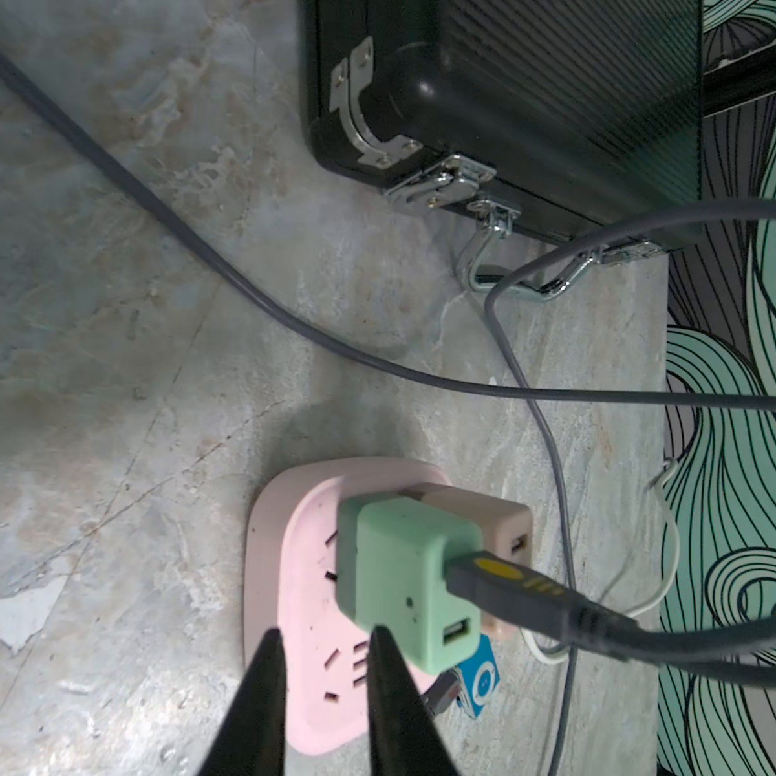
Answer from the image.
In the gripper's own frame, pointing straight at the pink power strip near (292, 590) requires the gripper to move down.
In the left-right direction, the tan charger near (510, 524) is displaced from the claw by 2.4 inches to the right.
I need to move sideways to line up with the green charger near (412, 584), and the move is 1.0 inches to the right.
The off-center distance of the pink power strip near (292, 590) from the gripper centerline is 0.5 inches to the left.
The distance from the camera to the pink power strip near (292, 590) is 5.9 inches.
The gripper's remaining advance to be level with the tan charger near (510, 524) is 1.9 inches.
